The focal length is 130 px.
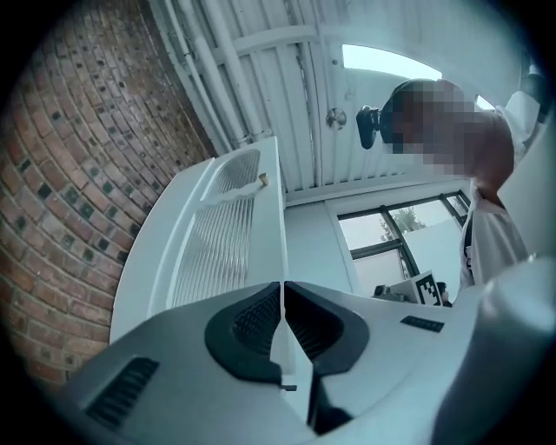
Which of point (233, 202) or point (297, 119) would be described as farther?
point (297, 119)

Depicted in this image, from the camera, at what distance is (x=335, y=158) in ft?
5.208

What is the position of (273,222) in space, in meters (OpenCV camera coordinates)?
(-0.009, 0.003, 0.224)

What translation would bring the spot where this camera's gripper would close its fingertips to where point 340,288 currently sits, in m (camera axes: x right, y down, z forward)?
(0.626, 0.635, 1.068)

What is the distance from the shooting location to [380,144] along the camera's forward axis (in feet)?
4.479

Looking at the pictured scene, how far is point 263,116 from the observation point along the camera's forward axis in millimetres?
1169

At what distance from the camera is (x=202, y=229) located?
11.08 inches

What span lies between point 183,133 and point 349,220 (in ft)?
7.674

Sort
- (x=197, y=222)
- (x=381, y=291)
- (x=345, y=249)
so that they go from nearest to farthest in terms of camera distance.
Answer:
(x=381, y=291)
(x=197, y=222)
(x=345, y=249)

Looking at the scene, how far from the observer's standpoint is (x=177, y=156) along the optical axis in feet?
2.116

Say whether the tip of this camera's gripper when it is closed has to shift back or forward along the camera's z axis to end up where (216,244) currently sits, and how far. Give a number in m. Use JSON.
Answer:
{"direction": "forward", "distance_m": 0.130}

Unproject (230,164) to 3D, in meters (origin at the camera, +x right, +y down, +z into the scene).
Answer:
(-0.182, -0.213, 0.466)

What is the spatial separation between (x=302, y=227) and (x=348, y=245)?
75.8cm

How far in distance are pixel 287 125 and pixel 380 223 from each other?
199.6 cm

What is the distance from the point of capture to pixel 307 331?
0.249 feet

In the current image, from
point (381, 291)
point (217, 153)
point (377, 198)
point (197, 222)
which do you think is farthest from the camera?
point (377, 198)

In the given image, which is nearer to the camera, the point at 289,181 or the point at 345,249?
the point at 345,249

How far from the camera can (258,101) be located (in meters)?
1.044

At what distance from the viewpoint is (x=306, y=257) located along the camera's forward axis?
4.798 feet

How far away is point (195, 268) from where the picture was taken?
21.9 cm

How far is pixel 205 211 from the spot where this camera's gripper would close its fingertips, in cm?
29.5

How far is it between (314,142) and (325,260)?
139.2 cm

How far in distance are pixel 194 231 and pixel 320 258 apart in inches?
54.42

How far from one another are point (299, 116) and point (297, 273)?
1701mm

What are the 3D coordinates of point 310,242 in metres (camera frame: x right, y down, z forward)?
(0.392, 0.276, 1.568)

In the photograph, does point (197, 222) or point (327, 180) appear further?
point (327, 180)

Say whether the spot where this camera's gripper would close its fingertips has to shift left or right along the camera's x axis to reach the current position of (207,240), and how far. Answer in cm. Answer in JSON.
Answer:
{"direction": "left", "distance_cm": 15.7}
